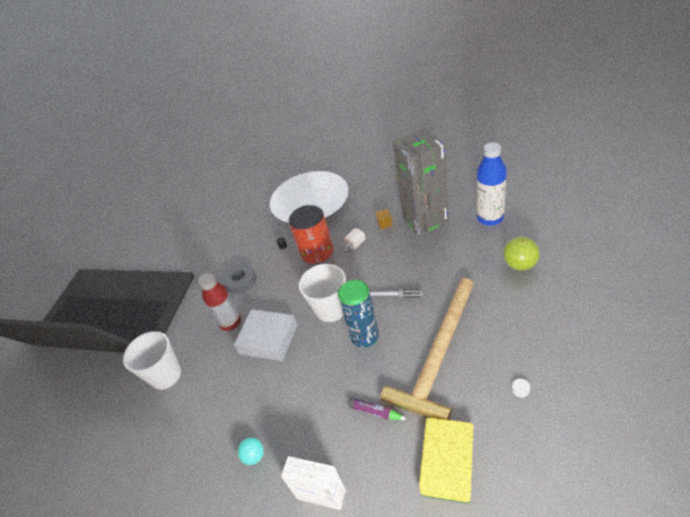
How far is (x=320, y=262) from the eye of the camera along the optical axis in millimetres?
1083

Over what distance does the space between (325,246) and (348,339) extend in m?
0.219

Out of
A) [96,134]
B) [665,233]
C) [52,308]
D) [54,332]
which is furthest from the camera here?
[96,134]

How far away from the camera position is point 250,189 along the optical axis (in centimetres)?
132.1

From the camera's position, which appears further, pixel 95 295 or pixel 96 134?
pixel 96 134

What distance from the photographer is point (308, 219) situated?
1023 mm

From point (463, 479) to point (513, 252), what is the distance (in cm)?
42.4

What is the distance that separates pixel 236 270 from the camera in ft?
3.582

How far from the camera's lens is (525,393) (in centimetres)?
79.8

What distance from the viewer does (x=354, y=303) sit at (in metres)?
0.826

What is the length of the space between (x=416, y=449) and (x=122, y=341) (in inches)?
21.28

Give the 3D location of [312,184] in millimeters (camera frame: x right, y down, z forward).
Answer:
(-83, -186, 1273)

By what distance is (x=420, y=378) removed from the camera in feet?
2.729

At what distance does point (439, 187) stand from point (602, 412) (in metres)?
0.493

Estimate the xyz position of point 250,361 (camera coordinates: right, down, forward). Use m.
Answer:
(-0.177, 0.192, 0.944)

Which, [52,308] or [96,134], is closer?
[52,308]

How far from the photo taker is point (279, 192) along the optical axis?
4.125ft
